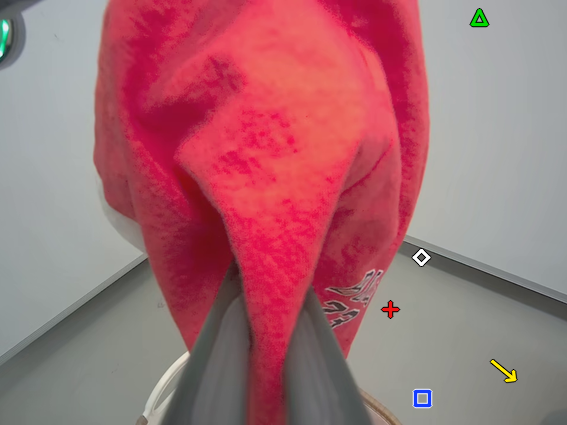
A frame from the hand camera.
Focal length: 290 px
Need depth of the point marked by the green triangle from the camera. 16.6 inches
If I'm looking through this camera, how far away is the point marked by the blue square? 19.2 inches
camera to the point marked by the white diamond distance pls 27.2 inches
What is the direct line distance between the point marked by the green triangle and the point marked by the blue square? 23.1 inches
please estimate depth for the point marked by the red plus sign 24.4 inches
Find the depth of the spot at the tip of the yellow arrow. 20.3 inches
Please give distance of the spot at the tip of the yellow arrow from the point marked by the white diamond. 10.6 inches
